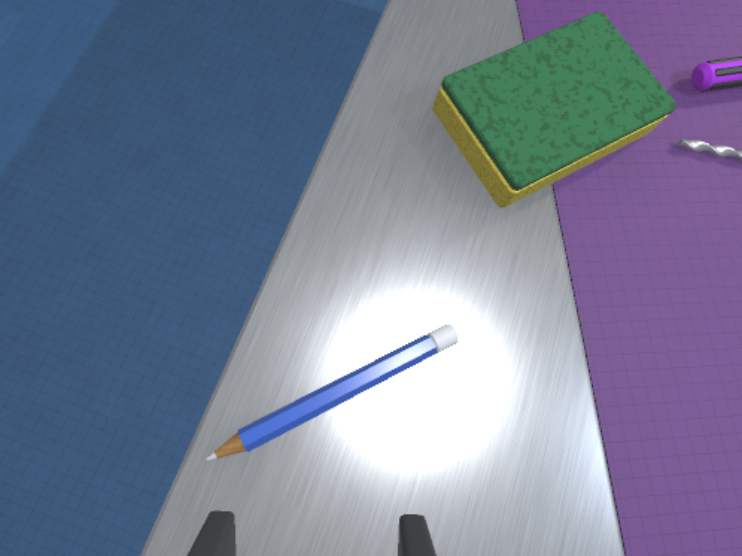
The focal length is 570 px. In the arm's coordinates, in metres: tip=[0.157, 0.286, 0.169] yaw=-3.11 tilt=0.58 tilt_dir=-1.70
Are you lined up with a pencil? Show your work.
Pencil: pixel (337, 392)
Spot straight below the gripper: (307, 517)
Offset right in the image ~ 0.012 m
Offset up in the image ~ 0.052 m
Image right, in the arm's axes = (cos(yaw), sin(yaw)) = (cos(-3.11), sin(-3.11)) = (-1.000, -0.032)
Image up, in the arm's axes = (-sin(yaw), cos(yaw)) = (0.032, -1.000)
Move = offset right * image right + offset up * image up = 0.012 * (-1.000, -0.032) + 0.052 * (0.032, -1.000) = (-0.010, -0.052) m
Goal = tip + move = (0.157, 0.286) + (-0.010, -0.052) = (0.147, 0.234) m
Distance to move = sqrt((-0.010)**2 + (-0.052)**2) = 0.053 m
Lined up (within 0.02 m)? 0.053 >= 0.02, so no
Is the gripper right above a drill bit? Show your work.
Drill bit: pixel (741, 154)
Spot straight below the gripper: (307, 517)
Offset right in the image ~ 0.238 m
Offset up in the image ~ 0.192 m
Image right, in the arm's axes = (cos(yaw), sin(yaw)) = (cos(-3.11), sin(-3.11)) = (-1.000, -0.032)
Image up, in the arm's axes = (-sin(yaw), cos(yaw)) = (0.032, -1.000)
Move = offset right * image right + offset up * image up = 0.238 * (-1.000, -0.032) + 0.192 * (0.032, -1.000) = (-0.232, -0.200) m
Goal = tip + move = (0.157, 0.286) + (-0.232, -0.200) = (-0.075, 0.086) m
Distance to move = sqrt((-0.232)**2 + (-0.200)**2) = 0.306 m
Lined up (within 0.02 m)? 0.306 >= 0.02, so no
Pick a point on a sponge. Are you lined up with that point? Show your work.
Sponge: pixel (550, 106)
Spot straight below the gripper: (307, 517)
Offset right in the image ~ 0.115 m
Offset up in the image ~ 0.197 m
Image right, in the arm's axes = (cos(yaw), sin(yaw)) = (cos(-3.11), sin(-3.11)) = (-1.000, -0.032)
Image up, in the arm's axes = (-sin(yaw), cos(yaw)) = (0.032, -1.000)
Move = offset right * image right + offset up * image up = 0.115 * (-1.000, -0.032) + 0.197 * (0.032, -1.000) = (-0.109, -0.201) m
Goal = tip + move = (0.157, 0.286) + (-0.109, -0.201) = (0.048, 0.085) m
Distance to move = sqrt((-0.109)**2 + (-0.201)**2) = 0.229 m
Lined up (within 0.02 m)? 0.229 >= 0.02, so no
